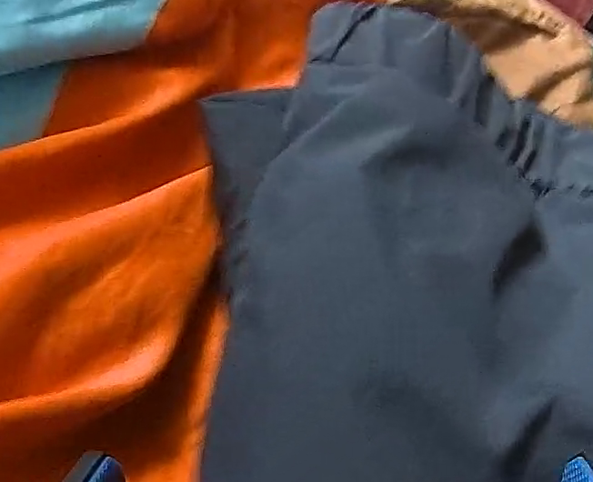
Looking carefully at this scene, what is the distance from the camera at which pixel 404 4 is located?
316 mm

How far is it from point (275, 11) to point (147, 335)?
0.671 ft

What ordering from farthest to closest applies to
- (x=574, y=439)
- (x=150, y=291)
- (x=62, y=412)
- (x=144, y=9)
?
1. (x=144, y=9)
2. (x=150, y=291)
3. (x=62, y=412)
4. (x=574, y=439)

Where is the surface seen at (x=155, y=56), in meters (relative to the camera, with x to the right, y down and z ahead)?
(-0.063, -0.082, 0.234)

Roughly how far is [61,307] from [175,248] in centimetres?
4.5

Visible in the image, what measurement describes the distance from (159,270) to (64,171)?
1.97 inches

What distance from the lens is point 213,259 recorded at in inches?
7.67

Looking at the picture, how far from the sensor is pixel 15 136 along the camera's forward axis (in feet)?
0.596

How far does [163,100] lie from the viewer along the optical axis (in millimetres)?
224

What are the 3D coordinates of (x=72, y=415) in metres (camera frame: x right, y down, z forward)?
(-0.064, 0.047, 0.143)

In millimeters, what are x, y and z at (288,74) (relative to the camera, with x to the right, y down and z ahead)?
(-5, -93, 303)

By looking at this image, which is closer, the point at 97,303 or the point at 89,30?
the point at 97,303

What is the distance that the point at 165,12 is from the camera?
0.231 m

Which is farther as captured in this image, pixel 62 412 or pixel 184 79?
pixel 184 79

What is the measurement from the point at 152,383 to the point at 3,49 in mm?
131

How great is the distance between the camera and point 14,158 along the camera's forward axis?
0.563 ft

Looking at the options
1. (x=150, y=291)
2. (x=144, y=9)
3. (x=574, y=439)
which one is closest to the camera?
(x=574, y=439)

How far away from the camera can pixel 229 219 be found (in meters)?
0.192

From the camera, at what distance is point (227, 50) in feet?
0.905

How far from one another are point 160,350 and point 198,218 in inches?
2.08

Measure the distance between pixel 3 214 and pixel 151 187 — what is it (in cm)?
6.0

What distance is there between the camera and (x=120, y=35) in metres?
0.216

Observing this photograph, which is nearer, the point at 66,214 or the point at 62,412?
the point at 62,412
